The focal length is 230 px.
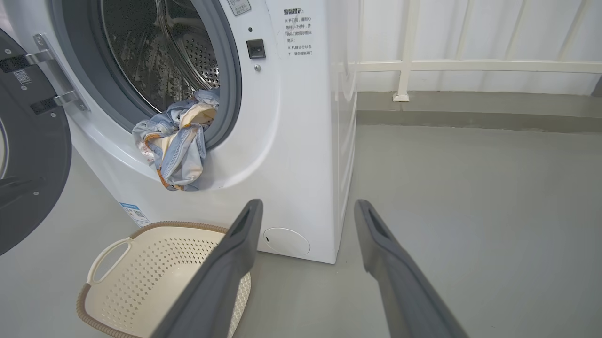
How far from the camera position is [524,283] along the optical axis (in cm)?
41.6

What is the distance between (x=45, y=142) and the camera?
0.373m

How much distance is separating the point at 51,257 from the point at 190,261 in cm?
46.3

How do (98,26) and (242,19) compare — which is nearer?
(242,19)

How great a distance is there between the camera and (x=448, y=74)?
0.919 metres

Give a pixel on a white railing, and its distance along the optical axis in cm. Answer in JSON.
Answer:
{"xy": [470, 65], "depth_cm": 83.1}

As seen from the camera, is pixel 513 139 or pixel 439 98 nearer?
pixel 513 139

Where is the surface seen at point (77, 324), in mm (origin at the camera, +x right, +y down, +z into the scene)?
(-491, 346, 478)

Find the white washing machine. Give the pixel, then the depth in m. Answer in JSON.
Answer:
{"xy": [291, 141], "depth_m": 0.320}

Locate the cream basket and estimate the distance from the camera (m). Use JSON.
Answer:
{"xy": [122, 287], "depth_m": 0.451}

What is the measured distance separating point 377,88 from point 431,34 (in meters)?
0.267

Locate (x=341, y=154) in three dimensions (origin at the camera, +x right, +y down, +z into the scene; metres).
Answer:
(0.070, -0.023, 0.393)

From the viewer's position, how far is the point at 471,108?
832 millimetres

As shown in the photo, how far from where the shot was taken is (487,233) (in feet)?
1.667

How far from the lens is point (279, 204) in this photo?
1.342ft

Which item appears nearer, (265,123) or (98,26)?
(265,123)

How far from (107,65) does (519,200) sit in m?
0.960

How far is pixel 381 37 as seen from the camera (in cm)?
86.8

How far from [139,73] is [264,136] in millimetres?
444

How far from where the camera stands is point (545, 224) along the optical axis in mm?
501
